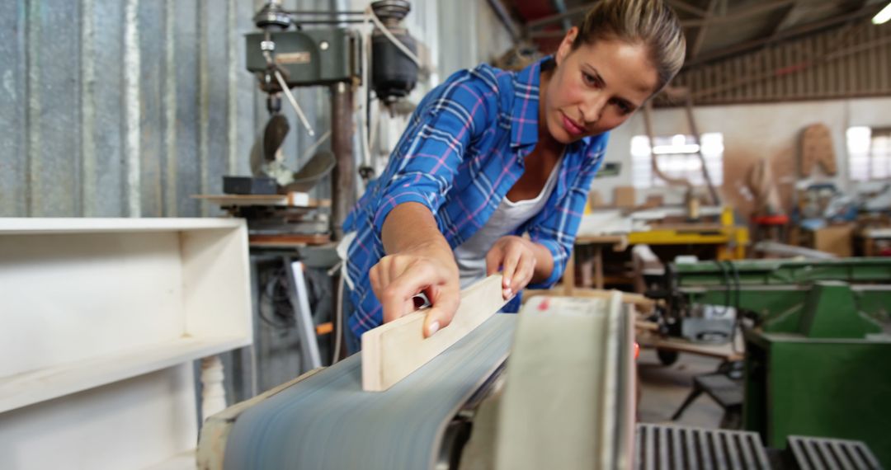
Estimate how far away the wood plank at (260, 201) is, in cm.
149.1
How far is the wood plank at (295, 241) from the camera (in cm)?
168.1
